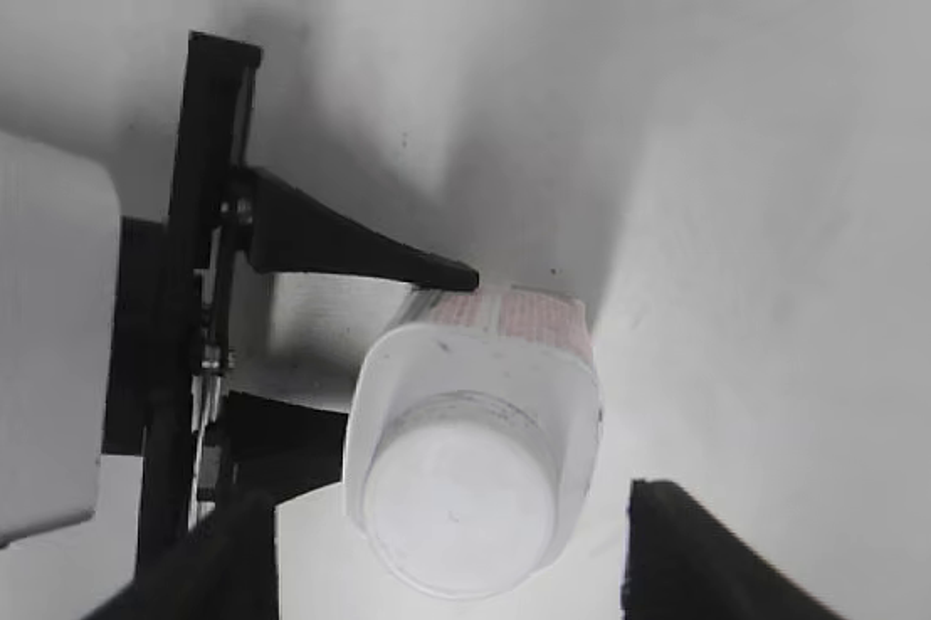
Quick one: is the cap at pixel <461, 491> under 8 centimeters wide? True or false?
True
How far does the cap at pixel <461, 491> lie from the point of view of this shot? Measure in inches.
Depth: 6.3 inches.
